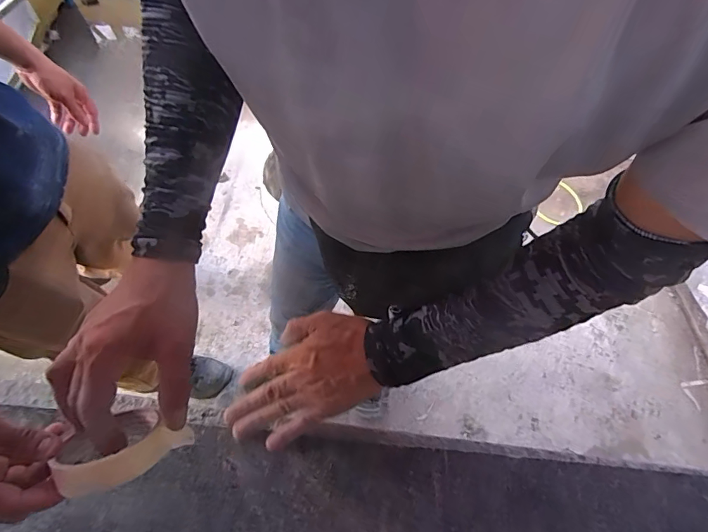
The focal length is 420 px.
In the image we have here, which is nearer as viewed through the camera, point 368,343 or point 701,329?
point 368,343

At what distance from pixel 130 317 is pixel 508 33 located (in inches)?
11.92

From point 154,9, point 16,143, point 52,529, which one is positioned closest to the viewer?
point 154,9

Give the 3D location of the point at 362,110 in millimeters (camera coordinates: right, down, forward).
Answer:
(5, -93, 252)

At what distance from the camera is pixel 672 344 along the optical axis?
143.7 centimetres

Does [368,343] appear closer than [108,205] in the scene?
Yes

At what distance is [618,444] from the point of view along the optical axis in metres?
1.233

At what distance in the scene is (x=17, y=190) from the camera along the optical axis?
56.1 centimetres

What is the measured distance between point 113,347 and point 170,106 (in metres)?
0.193

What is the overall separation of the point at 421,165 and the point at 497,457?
1.109ft

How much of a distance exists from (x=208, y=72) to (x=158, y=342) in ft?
0.738

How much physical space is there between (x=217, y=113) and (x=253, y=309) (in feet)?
3.652

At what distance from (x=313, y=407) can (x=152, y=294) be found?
20.8cm

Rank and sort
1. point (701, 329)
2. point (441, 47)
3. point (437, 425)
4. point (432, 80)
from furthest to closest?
point (701, 329)
point (437, 425)
point (432, 80)
point (441, 47)

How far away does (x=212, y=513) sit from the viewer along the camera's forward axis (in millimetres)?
414

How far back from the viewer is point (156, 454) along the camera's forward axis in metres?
0.336

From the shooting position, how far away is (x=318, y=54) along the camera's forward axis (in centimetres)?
22.1

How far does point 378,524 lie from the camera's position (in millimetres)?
414

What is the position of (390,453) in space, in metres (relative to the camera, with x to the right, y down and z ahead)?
(0.039, 0.198, 0.447)

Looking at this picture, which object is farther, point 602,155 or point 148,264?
point 148,264

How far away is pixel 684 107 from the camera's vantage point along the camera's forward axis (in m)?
0.185

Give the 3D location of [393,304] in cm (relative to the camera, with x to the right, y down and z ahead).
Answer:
(4.1, 4.0, 43.9)

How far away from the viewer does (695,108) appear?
0.184 metres
